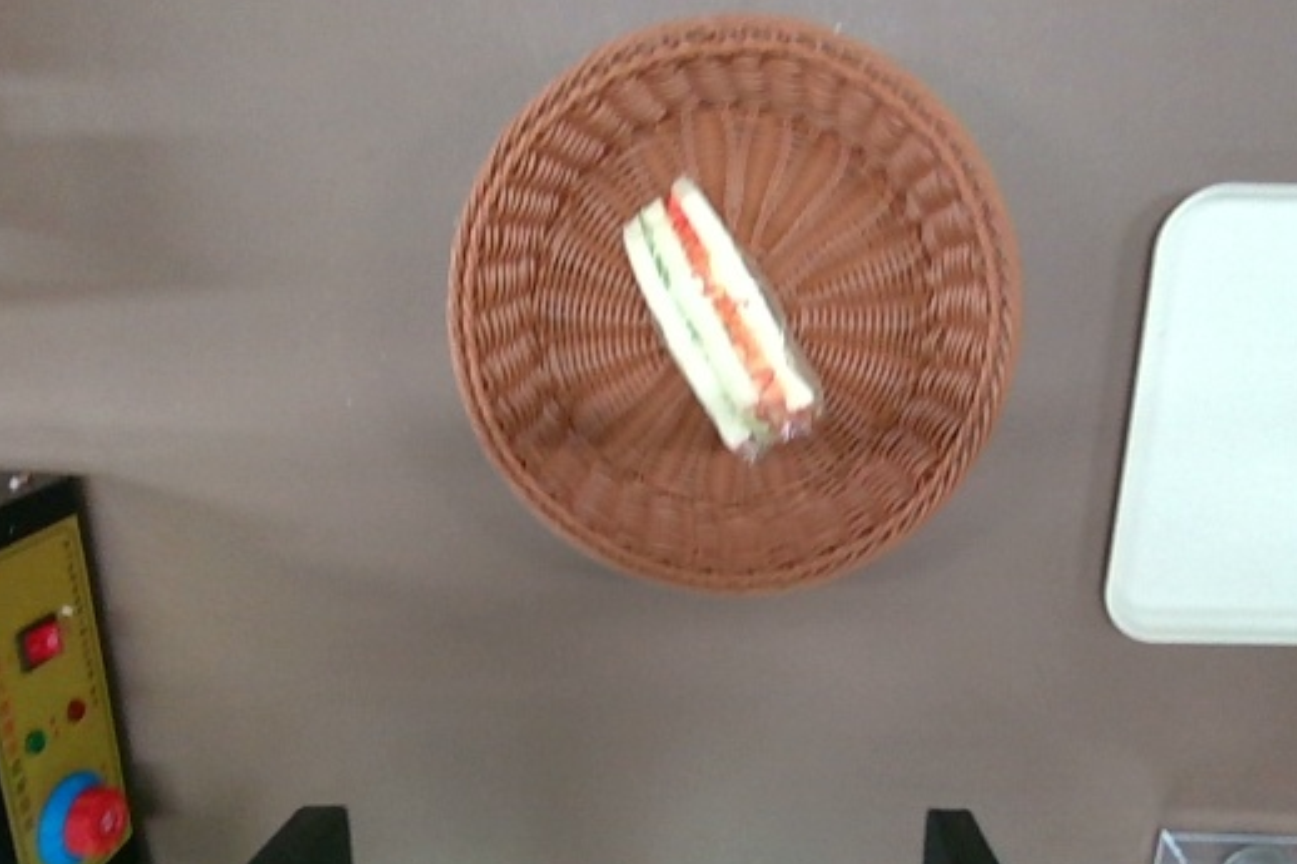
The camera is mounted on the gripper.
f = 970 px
Across, is the basket bigger than 40 cm? Answer: No
Can you measure the basket @ column 539, row 399 to the yellow panel @ column 36, row 727, in centimetres? Reply in plain English. Answer: Close to 34.6 cm.
